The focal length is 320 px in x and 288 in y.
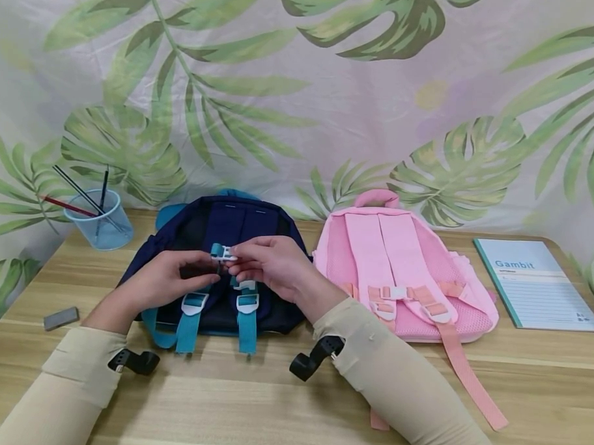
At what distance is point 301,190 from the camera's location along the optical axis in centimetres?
66.3

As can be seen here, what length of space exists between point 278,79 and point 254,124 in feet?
0.32

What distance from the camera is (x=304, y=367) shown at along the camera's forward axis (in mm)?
369

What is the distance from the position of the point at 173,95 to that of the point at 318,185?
1.056ft

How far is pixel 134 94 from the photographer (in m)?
0.45

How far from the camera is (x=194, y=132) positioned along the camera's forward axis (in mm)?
527

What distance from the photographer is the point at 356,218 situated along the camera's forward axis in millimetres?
629

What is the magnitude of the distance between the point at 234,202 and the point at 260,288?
0.735ft

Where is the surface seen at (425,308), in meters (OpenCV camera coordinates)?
(0.197, 0.146, 0.487)

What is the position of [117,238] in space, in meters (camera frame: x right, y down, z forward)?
(-0.353, 0.035, 0.618)

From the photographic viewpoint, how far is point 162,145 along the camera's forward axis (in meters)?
0.54

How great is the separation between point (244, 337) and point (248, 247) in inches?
5.76

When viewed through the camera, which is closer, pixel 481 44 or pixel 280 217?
pixel 481 44

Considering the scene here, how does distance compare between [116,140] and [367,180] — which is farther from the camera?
[367,180]

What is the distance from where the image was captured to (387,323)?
462mm

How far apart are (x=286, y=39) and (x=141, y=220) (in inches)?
18.49

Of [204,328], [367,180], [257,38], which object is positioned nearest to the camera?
[257,38]

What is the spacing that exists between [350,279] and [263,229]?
193 millimetres

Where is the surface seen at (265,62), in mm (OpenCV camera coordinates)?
(-47, -263, 466)

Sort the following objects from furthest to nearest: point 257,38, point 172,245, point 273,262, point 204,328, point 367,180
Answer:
point 367,180, point 172,245, point 204,328, point 257,38, point 273,262

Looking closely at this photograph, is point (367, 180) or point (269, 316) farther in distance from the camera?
point (367, 180)

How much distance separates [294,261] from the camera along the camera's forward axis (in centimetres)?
39.9

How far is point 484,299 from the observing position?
1.659 feet
